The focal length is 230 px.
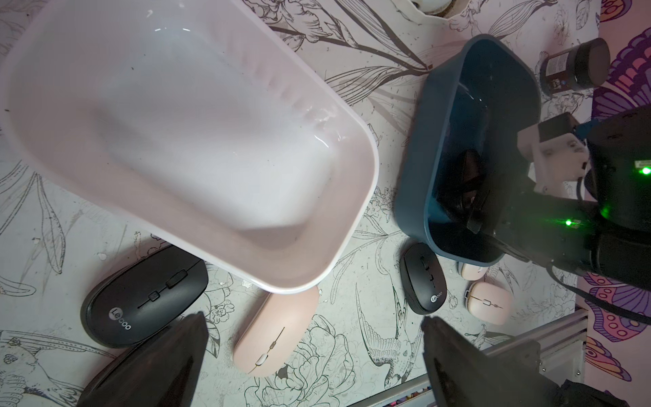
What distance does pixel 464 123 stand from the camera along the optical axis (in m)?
0.34

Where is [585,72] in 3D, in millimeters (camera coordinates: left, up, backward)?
(-429, 189, -362)

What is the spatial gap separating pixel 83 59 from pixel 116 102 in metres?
0.04

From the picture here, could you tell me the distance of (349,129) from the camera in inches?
8.69

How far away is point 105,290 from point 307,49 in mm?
283

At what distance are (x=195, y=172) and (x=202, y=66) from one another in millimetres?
93

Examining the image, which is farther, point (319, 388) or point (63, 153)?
point (319, 388)

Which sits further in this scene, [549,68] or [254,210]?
[549,68]

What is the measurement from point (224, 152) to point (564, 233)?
0.32 metres

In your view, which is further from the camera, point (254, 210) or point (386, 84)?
point (386, 84)

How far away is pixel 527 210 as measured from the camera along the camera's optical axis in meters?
0.23

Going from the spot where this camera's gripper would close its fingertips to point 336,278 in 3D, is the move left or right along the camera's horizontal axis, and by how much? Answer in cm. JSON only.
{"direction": "right", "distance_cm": 2.6}

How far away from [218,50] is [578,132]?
0.36 metres

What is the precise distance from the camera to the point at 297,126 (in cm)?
25.2

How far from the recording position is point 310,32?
253 millimetres

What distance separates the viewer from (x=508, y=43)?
1.223 ft

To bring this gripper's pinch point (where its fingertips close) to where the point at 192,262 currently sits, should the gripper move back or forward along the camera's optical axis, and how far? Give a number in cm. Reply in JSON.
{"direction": "forward", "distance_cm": 11.6}

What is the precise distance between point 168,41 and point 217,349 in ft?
0.93

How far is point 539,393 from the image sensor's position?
359mm

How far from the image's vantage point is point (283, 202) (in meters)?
0.25

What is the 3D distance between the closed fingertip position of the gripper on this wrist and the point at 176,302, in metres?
0.17

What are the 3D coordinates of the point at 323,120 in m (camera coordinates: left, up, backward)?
(-0.008, 0.075, -0.234)

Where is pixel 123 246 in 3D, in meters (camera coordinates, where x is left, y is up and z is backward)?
(0.173, -0.039, -0.206)

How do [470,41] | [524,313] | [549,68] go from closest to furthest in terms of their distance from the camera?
[470,41], [549,68], [524,313]

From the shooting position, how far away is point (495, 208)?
24.3 centimetres

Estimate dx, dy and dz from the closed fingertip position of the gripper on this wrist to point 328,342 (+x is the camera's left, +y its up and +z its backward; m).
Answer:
(-0.016, -0.118, -0.192)

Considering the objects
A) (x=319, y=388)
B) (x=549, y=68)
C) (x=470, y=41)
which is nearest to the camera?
(x=470, y=41)
